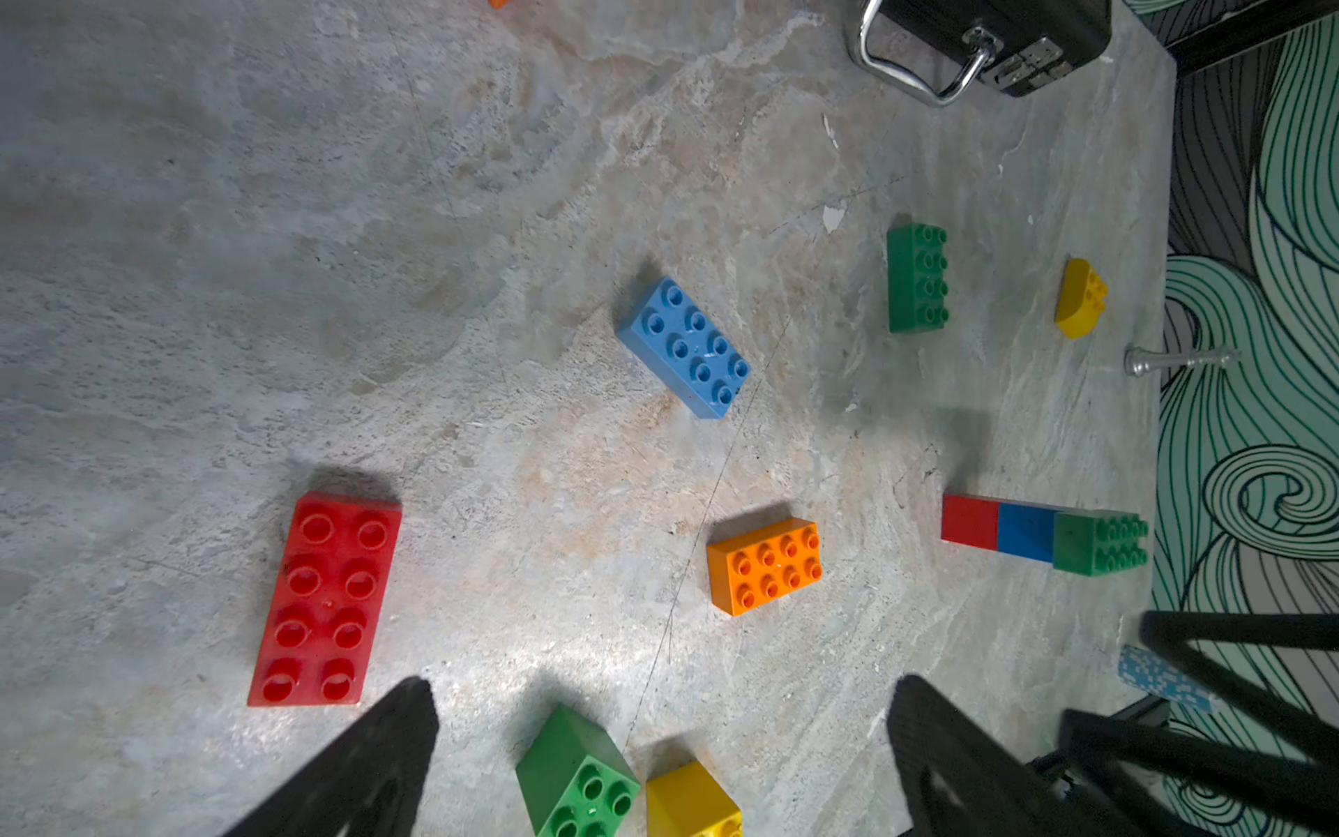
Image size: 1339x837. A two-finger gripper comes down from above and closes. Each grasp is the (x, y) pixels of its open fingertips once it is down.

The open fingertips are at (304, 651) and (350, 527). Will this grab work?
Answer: No

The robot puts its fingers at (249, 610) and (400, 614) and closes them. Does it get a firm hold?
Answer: Yes

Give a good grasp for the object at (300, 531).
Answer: [[241, 583], [416, 594]]

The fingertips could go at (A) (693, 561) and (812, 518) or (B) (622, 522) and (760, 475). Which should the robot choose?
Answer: A

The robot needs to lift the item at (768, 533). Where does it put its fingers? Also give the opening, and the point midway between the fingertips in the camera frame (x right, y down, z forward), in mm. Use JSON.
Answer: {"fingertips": [[753, 630], [789, 481]], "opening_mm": 81, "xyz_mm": [63, 68, 269]}

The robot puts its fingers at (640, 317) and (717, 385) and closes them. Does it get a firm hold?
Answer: No

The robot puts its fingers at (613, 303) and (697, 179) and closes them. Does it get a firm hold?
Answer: No

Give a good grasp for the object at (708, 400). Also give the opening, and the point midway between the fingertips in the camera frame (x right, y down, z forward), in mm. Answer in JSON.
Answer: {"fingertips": [[651, 397], [708, 311]], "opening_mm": 54, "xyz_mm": [10, -35, 237]}

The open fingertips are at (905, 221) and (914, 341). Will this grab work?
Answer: Yes

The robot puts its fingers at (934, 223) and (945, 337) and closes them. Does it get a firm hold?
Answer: No

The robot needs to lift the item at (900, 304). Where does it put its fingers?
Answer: [[909, 214], [910, 349]]

